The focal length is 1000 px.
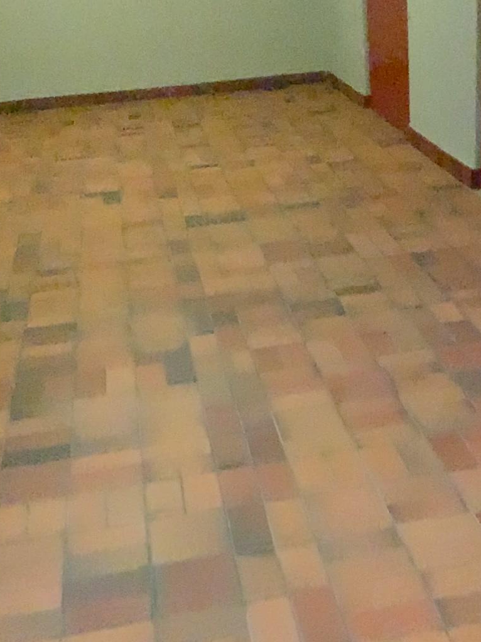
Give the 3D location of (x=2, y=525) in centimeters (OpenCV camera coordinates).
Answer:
(-62, 53, 261)

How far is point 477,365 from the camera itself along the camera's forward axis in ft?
10.7

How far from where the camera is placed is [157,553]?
2.43 metres

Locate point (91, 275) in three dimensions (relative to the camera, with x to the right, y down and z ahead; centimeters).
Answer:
(-65, -19, 445)

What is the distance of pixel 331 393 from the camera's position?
10.4 feet

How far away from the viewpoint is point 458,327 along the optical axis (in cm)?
356

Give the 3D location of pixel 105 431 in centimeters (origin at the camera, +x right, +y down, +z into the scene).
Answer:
(-41, 33, 305)

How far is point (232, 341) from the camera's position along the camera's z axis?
362 centimetres

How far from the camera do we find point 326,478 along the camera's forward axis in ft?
8.81

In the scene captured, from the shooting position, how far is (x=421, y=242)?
14.8ft

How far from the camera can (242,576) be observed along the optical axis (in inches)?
90.6

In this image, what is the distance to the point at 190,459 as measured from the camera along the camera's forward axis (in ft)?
9.32
